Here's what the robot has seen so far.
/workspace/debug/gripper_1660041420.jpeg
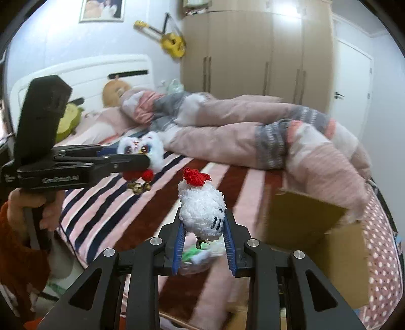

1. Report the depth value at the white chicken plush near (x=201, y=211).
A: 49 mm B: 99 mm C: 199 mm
B
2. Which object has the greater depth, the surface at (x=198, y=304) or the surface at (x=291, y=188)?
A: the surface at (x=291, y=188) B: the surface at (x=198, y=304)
A
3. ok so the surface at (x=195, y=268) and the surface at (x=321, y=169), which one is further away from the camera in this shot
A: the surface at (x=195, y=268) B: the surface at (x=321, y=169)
B
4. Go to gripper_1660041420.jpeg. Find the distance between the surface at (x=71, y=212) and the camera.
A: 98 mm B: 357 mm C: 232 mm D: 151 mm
B
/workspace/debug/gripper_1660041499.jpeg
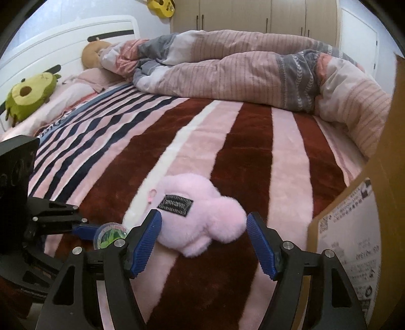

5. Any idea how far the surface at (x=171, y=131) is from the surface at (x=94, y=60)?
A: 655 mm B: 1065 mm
B
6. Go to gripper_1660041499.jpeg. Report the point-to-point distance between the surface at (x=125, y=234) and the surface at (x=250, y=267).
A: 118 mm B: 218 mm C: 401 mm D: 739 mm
A
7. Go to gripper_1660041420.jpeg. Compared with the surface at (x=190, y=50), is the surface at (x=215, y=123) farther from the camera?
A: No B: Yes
A
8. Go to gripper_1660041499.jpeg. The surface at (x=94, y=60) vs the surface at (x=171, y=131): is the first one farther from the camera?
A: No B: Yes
B
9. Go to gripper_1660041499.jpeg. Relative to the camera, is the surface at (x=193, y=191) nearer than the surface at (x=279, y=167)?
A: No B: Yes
B
